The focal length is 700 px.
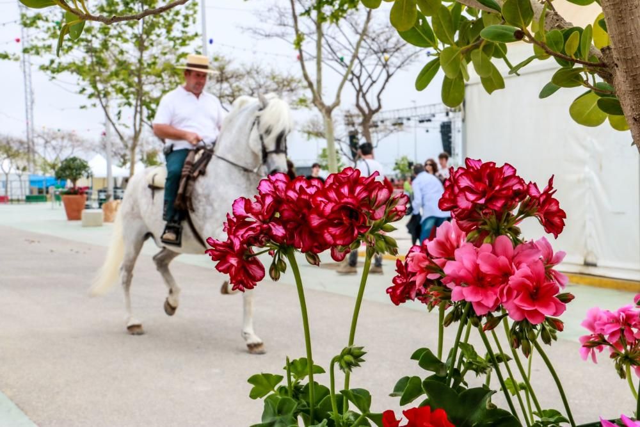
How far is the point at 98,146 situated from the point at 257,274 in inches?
2956

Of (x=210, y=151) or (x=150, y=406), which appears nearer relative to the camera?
(x=150, y=406)

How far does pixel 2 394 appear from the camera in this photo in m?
4.22

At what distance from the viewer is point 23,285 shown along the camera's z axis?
9148 mm

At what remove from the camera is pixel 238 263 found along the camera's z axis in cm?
135

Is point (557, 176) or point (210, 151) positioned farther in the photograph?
point (557, 176)

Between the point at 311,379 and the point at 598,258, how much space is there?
887 cm

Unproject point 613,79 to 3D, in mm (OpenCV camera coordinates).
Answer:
(561, -257, 1331)

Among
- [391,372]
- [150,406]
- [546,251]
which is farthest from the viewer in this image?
[391,372]

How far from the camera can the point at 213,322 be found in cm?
662

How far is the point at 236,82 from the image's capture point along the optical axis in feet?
106

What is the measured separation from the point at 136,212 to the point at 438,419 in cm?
567

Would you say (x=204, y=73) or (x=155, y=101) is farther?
(x=155, y=101)

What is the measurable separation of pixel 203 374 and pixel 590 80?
313cm

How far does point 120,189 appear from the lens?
124 feet

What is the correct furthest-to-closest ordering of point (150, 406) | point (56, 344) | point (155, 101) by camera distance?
point (155, 101) > point (56, 344) > point (150, 406)

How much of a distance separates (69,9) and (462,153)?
1004cm

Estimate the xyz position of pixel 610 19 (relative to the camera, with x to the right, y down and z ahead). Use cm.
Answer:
(49, -32, 116)

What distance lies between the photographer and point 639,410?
1.49 meters

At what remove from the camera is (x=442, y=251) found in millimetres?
1378

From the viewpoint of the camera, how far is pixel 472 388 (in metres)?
1.29

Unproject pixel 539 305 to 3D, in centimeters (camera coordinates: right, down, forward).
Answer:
(38, 16, 120)

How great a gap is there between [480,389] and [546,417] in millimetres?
362
